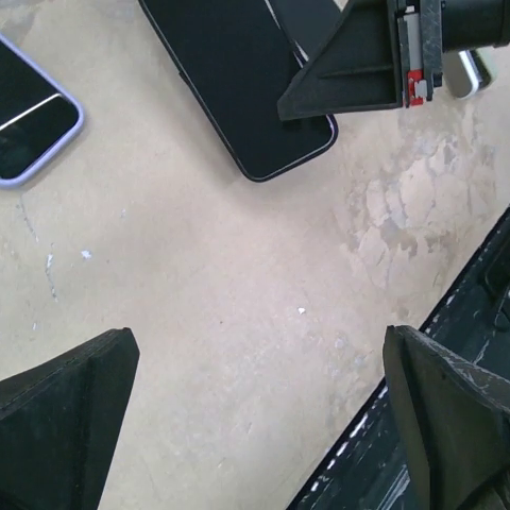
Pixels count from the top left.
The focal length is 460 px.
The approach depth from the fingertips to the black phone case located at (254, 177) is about 18.5 cm.
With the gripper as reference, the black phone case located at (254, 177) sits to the left.
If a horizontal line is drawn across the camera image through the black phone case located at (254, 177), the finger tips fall below it.
